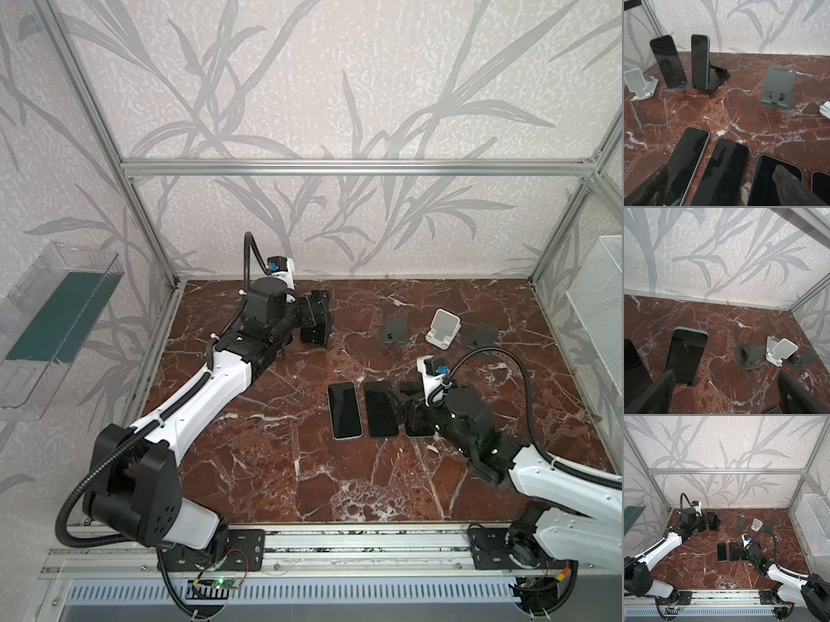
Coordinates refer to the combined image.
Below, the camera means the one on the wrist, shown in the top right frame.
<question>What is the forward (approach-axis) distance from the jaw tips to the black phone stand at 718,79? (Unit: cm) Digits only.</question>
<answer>34.8</answer>
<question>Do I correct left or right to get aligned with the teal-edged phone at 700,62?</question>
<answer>left</answer>
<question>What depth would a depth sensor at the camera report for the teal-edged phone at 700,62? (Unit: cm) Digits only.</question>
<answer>34.4</answer>
